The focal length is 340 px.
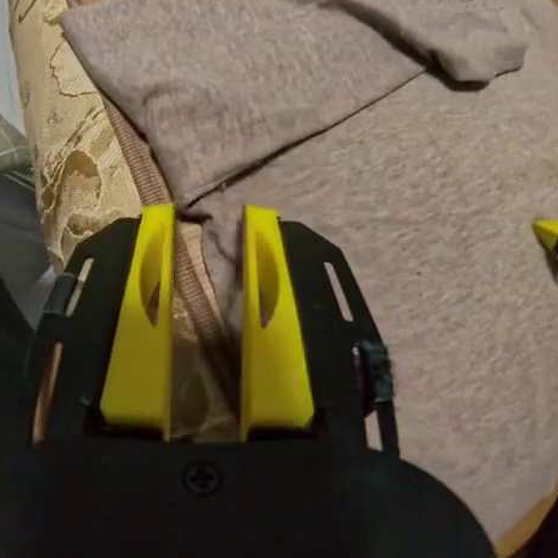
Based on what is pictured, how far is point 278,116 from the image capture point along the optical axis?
0.236 m

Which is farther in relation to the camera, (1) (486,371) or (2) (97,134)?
(1) (486,371)

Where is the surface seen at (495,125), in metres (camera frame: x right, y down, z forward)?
(0.234, -0.144, 0.297)

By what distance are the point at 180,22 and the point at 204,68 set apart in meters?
0.056

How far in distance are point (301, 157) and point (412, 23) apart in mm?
218

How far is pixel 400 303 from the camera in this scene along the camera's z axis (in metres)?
0.254

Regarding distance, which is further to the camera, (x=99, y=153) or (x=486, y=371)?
(x=486, y=371)

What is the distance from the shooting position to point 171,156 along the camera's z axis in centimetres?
20.5

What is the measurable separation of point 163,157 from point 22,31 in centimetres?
26.4

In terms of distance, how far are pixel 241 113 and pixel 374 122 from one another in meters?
0.114

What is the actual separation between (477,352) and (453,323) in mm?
39

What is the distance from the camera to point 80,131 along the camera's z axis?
0.710ft

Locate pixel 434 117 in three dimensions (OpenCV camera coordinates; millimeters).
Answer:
(150, -139, 278)

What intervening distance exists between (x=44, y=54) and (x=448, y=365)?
449mm

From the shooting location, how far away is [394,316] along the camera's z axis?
0.252 metres

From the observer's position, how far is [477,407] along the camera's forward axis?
0.871ft

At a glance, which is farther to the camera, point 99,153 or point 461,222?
point 461,222

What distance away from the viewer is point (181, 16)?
22.0cm

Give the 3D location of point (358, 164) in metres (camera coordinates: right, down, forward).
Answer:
(0.065, -0.086, 0.254)

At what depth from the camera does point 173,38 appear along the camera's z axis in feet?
0.714

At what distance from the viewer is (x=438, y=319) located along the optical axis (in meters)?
0.261
